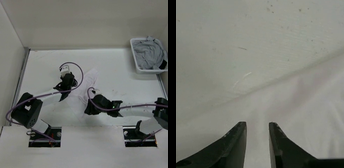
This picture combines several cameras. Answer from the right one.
Prompt: In this image, is the white shirt located at column 332, row 107 less than 6 centimeters from the tips of the fingers? Format: JSON
Response: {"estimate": false}

